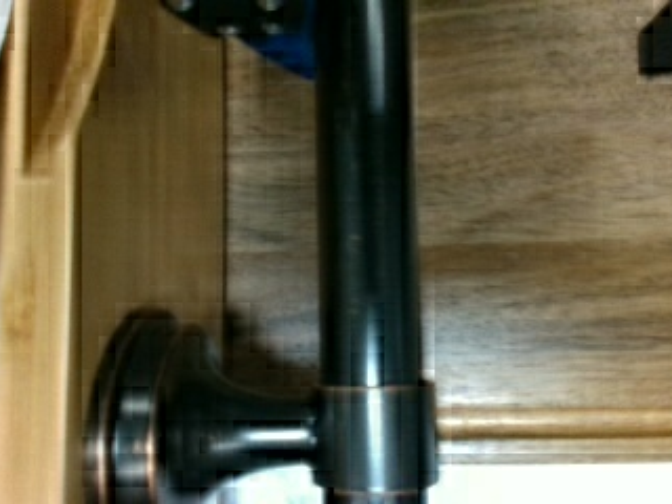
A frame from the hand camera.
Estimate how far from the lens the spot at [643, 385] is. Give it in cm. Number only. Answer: 19.0
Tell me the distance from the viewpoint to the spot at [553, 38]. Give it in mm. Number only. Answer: 202
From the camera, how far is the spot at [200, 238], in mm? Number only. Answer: 183
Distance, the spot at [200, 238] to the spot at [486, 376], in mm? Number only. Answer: 94
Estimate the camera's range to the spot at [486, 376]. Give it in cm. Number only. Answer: 19.4
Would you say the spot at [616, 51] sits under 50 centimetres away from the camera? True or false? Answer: True.
